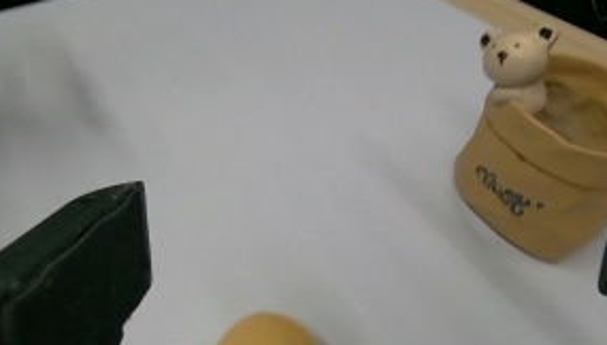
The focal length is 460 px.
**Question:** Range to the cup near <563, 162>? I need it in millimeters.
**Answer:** 185 mm

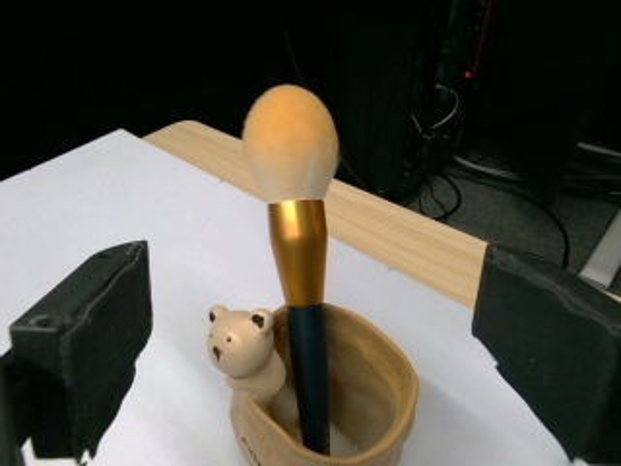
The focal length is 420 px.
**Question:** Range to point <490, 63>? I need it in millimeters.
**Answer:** 1413 mm

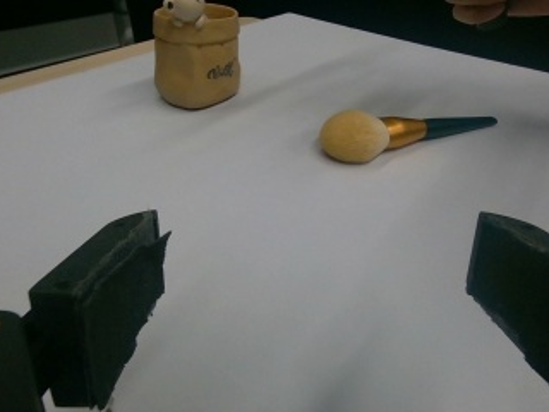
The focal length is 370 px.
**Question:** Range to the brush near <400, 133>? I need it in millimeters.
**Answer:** 307 mm

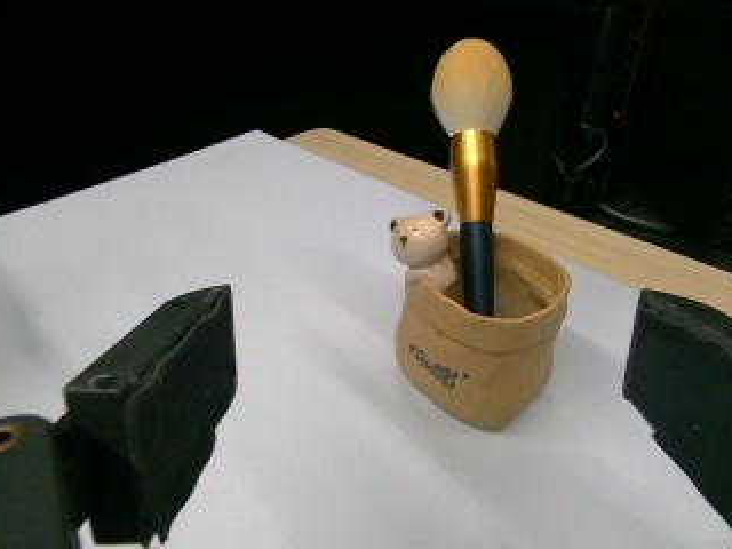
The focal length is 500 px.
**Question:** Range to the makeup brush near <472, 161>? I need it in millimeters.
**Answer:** 246 mm

